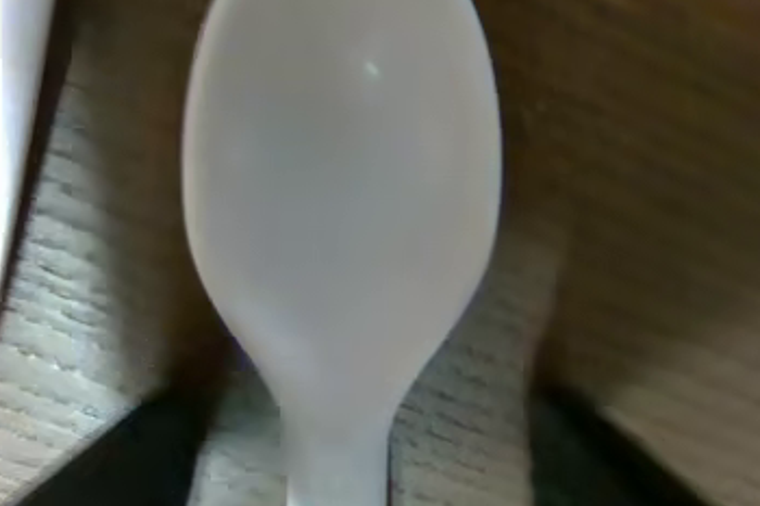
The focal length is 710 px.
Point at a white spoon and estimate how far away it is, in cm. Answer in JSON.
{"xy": [342, 103], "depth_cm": 6.6}
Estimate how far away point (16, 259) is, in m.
0.086
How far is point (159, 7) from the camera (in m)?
0.074
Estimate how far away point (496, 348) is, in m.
0.092
